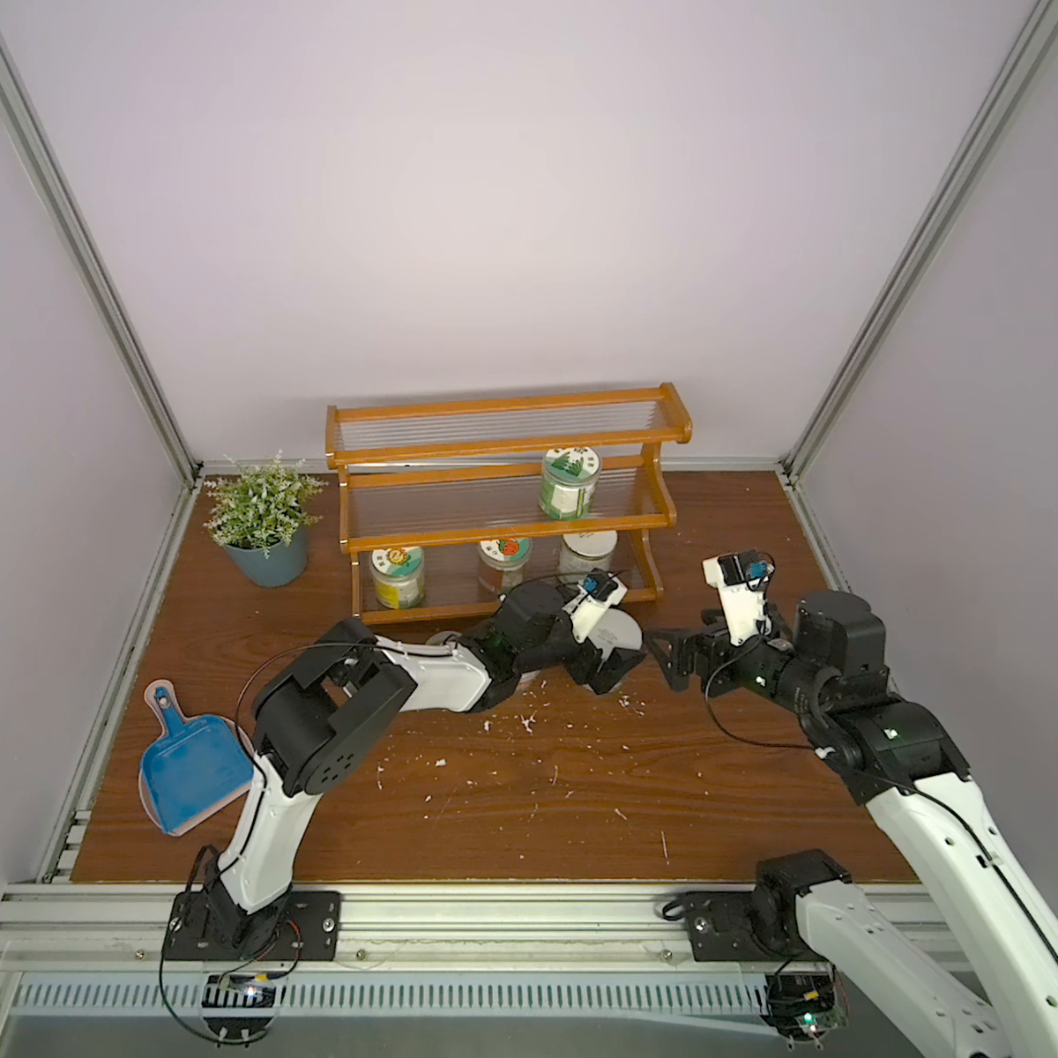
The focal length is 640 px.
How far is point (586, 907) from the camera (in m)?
0.78
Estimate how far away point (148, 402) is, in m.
1.12
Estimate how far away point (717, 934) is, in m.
0.74
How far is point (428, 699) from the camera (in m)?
0.61
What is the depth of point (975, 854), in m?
0.45
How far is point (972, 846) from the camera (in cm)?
44.9
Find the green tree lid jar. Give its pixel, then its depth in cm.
(567, 485), 90.4 cm
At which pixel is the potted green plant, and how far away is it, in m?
(261, 517), 0.965 m
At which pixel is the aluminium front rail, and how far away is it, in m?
(525, 927), 0.766 m
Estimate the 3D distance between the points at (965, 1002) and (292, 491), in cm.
90.4
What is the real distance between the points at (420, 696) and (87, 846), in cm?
55.4
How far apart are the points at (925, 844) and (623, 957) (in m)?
0.41
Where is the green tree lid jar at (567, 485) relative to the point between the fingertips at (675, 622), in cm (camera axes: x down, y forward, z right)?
-16.9, 15.8, -9.9
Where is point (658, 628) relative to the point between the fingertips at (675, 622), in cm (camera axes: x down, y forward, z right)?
-0.1, -5.2, -3.7
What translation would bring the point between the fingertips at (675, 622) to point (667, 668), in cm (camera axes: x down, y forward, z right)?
3.9, -6.7, -3.2
